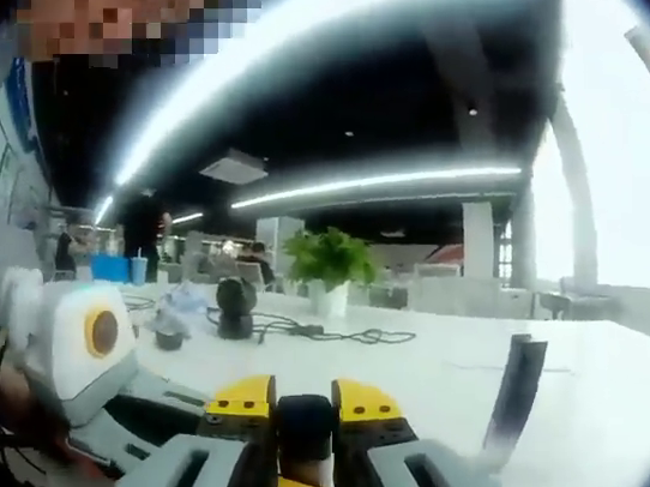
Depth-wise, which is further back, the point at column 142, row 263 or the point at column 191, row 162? The point at column 191, row 162.
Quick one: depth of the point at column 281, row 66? 6.4 feet.
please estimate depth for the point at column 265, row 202 15.4 feet.
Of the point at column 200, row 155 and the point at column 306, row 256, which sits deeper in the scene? The point at column 200, row 155.
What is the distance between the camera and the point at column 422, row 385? 1.1 feet.
